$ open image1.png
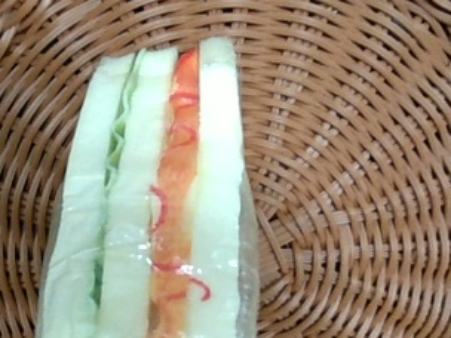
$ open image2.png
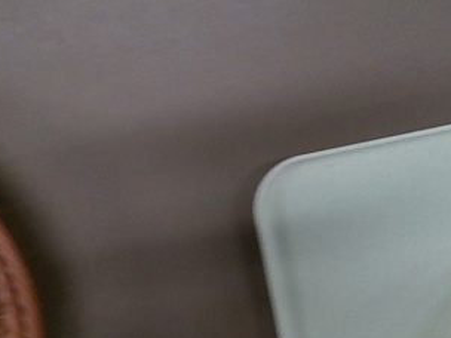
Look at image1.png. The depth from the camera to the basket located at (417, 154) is 215 millimetres.
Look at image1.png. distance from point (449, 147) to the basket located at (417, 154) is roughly 12 millimetres
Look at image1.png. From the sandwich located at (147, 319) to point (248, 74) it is 105 millimetres.
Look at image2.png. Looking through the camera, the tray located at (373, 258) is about 389 millimetres away.
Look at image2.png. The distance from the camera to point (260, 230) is 382 millimetres.
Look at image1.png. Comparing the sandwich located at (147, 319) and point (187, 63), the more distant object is point (187, 63).
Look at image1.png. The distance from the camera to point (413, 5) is 213 millimetres.
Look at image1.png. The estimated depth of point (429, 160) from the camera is 215 millimetres.
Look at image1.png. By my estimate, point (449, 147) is 217 millimetres from the camera.
